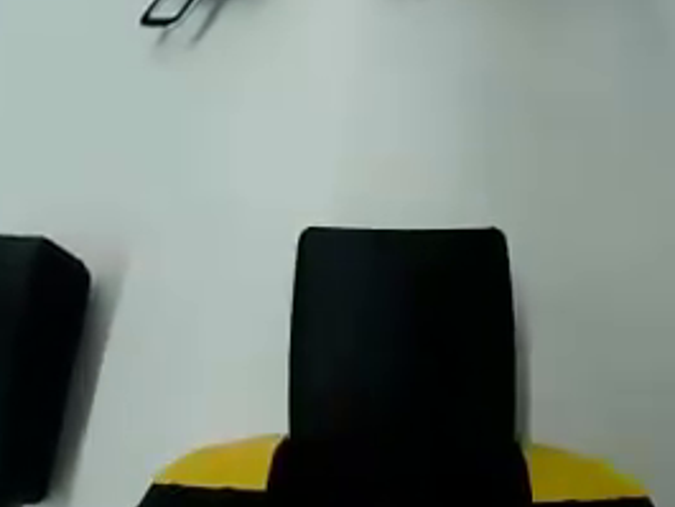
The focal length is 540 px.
- farther target (the spot at pixel (373, 256), the spot at pixel (528, 199)): spot at pixel (528, 199)
- farther target (the spot at pixel (304, 187), the spot at pixel (268, 419)): spot at pixel (304, 187)
- the spot at pixel (210, 324) observed depth (centimeters): 15
- range to the spot at pixel (82, 266) (centimeters): 15
- the spot at pixel (294, 202) z-depth (centimeters): 16
